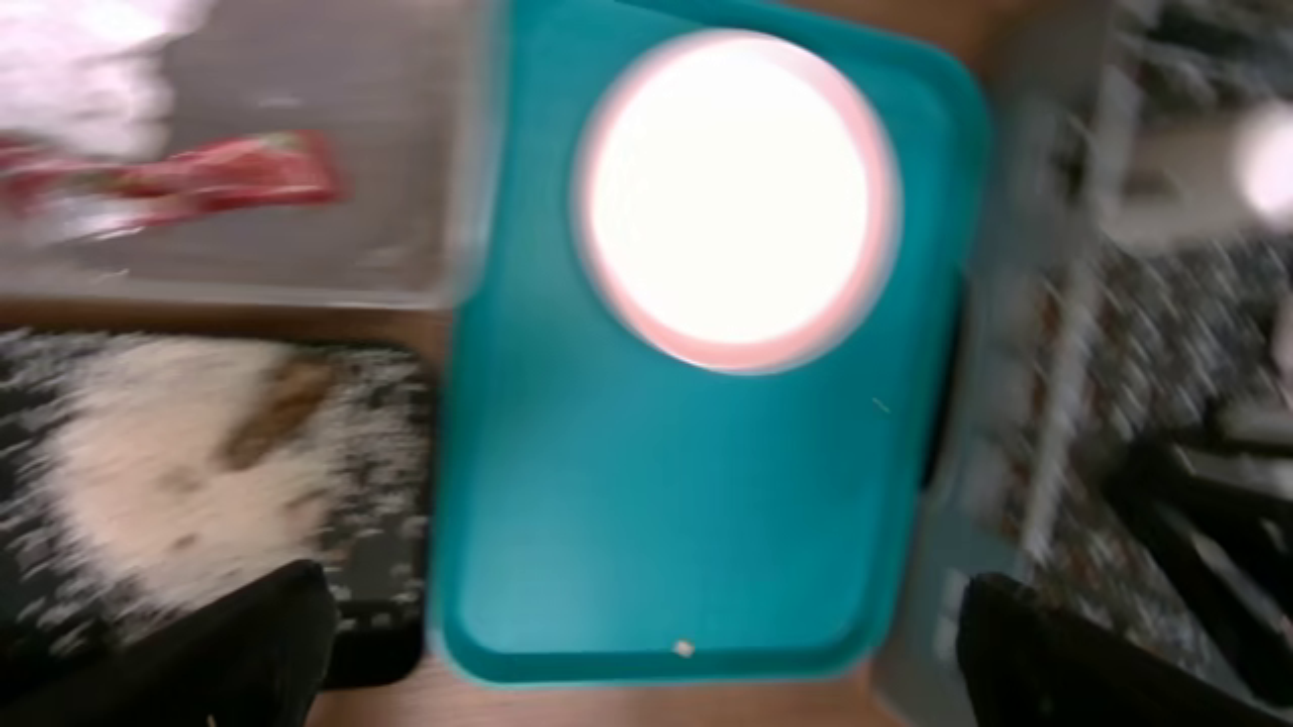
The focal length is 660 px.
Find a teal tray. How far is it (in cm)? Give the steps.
Location: (675, 507)
Edges: (459, 318), (939, 388)
Apparent size = sqrt((939 - 459)**2 + (388 - 318)**2) = 485 px
Actual size ~ 30.5 cm
Depth = focal length * actual size / apparent size = 660 * 30.5 / 485 = 41.5 cm
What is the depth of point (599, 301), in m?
0.378
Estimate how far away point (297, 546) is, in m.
0.358
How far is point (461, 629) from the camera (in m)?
0.389
